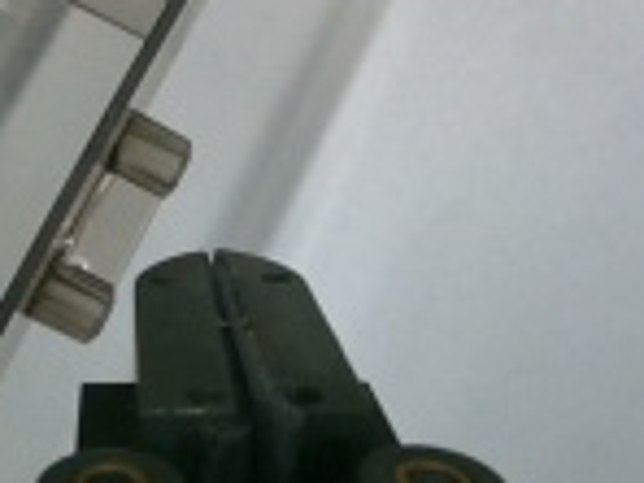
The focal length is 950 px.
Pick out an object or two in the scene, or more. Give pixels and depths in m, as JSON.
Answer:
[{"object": "small latch", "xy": [110, 224], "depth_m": 0.139}]

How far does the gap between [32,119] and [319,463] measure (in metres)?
0.16

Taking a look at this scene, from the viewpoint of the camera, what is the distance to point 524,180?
0.787ft

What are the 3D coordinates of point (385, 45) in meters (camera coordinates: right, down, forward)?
(0.014, -0.048, 0.242)

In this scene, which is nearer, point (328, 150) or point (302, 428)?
point (302, 428)

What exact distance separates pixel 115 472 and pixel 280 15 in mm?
183

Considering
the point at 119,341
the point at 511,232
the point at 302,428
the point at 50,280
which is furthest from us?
the point at 511,232

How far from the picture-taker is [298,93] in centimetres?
23.5

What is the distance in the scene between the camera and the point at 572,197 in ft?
0.79

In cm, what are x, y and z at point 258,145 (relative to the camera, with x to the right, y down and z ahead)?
(-1.6, -2.3, 23.0)

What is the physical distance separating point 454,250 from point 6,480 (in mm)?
116

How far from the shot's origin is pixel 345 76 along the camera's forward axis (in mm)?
238

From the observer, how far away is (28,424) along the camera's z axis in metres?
0.20

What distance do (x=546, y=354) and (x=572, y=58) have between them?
0.243ft

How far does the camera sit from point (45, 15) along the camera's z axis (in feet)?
0.75

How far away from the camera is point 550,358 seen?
23.1cm

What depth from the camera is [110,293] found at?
0.13 metres

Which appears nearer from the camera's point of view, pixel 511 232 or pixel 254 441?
pixel 254 441
